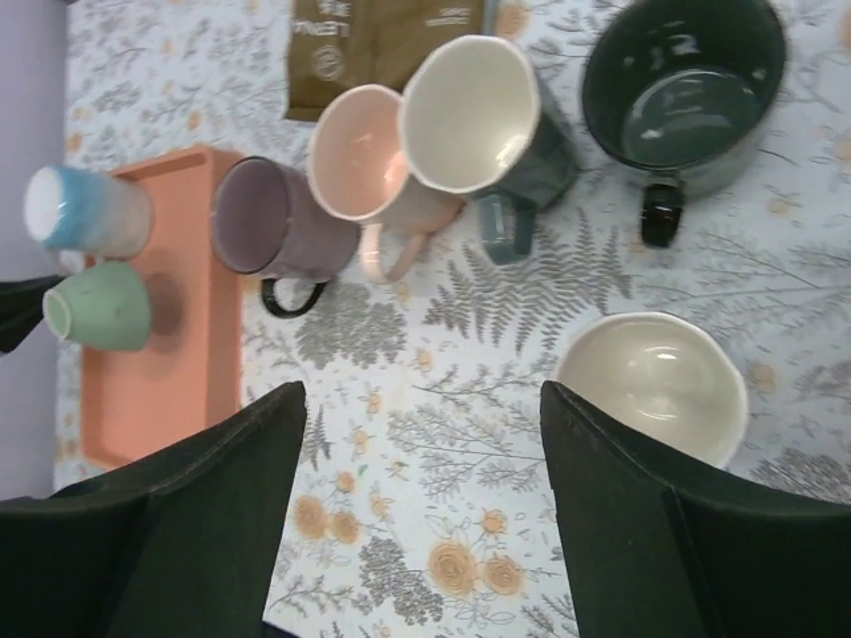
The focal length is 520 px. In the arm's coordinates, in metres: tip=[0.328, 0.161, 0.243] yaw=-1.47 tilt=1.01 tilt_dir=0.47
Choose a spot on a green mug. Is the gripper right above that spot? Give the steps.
Green mug: at (99, 309)
Spot straight below the gripper: (601, 365)
Error right in the image ≈ -0.417 m
Error up in the image ≈ 0.047 m
Image right, in the arm's axes = (cos(yaw), sin(yaw)) = (cos(-1.47), sin(-1.47)) = (0.101, -0.995)
Image up, in the arm's axes = (-sin(yaw), cos(yaw)) = (0.995, 0.101)
Move = error right × image right + error up × image up = -0.417 × (0.101, -0.995) + 0.047 × (0.995, 0.101) = (0.005, 0.420) m
Target = tip + move = (0.328, 0.161) + (0.005, 0.420) = (0.333, 0.581) m
Length of the move = √(0.005² + 0.420²) = 0.420 m
Lined up (within 0.02 m)? 0.420 ≥ 0.02, so no
